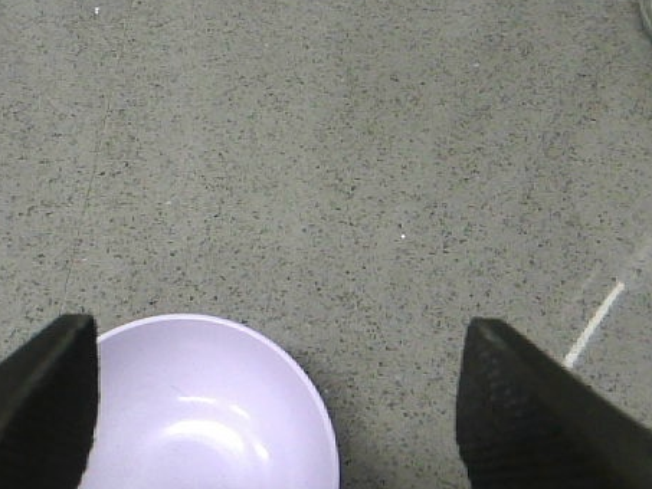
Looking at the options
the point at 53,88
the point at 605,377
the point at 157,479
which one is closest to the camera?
the point at 157,479

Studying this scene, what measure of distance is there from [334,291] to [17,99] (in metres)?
0.260

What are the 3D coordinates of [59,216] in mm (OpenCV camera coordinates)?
(-162, -17, 428)

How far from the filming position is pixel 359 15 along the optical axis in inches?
22.57

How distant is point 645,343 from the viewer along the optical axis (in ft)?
1.384

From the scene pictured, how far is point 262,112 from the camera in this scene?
0.497 metres

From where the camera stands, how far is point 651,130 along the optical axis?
1.718 ft

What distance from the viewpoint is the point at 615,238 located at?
464mm

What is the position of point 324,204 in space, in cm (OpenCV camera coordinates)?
(-0.1, -2.5, 45.4)

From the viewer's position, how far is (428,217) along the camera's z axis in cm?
45.8

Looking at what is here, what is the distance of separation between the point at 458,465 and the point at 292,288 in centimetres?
12.7

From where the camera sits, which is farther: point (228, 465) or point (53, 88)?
point (53, 88)

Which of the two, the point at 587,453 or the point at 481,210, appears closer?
the point at 587,453

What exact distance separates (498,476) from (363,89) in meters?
0.438

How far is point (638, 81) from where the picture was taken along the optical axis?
0.555 m

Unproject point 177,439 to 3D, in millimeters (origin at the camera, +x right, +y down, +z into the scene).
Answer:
(-70, 92, 344)

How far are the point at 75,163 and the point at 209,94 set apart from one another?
0.108m

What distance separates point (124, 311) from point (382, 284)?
0.485ft

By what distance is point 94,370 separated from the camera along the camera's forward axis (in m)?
0.115

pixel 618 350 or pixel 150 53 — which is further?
pixel 150 53

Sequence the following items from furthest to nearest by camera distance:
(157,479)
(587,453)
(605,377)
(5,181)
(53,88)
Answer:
(53,88)
(5,181)
(605,377)
(157,479)
(587,453)

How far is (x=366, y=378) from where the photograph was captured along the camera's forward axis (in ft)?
1.277

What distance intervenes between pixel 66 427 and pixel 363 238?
1.136 feet
